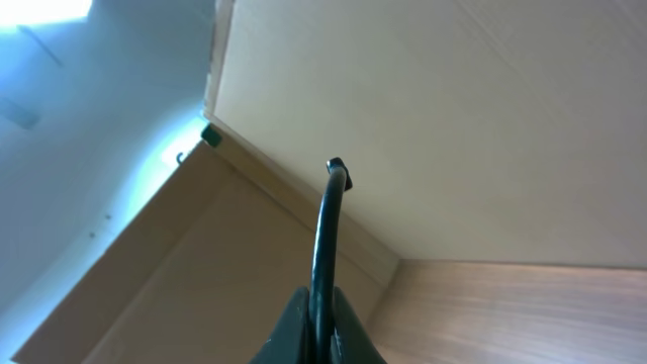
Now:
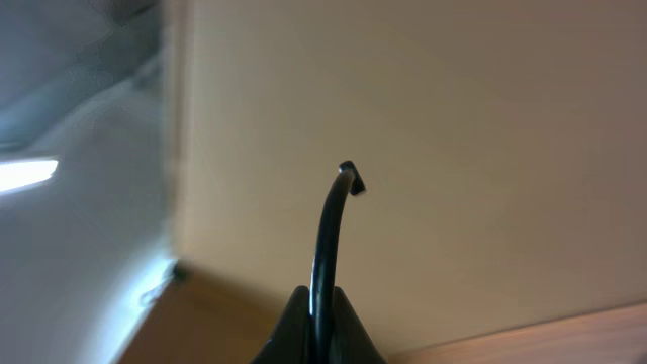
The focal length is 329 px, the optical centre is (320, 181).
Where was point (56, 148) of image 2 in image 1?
out of view
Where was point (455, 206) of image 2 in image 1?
[558, 111]
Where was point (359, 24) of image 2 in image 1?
out of view
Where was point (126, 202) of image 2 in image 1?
[165, 59]
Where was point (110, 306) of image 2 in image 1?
[145, 158]
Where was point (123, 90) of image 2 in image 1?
out of view
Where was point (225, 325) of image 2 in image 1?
[251, 194]
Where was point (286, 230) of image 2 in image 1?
[334, 107]
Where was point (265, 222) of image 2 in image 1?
[312, 94]
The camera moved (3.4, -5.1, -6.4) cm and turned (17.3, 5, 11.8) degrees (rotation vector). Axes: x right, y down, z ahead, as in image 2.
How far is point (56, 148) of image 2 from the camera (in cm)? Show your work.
Match in image 1: out of view, so can't triangulate
Depth by eye ≈ 203.8 cm
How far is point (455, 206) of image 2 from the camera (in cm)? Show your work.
Match in image 1: (558, 111)
Lens distortion: small
With the camera's turn undone = (558, 111) rotated by (-17.3, -5, -11.8) degrees = (502, 172)
Disparity in x = 502 − 455 = 47 px
Pixels from centre = 502 − 320 = 182 px
Depth = (focal length × move right − pixels from centre × move ahead) ÷ disparity = (329 × 3.4 − 182 × (-6.4)) ÷ 47 = (1118.6 − (-1164.8)) ÷ 47 = 2283.4 ÷ 47 = 48.6 cm
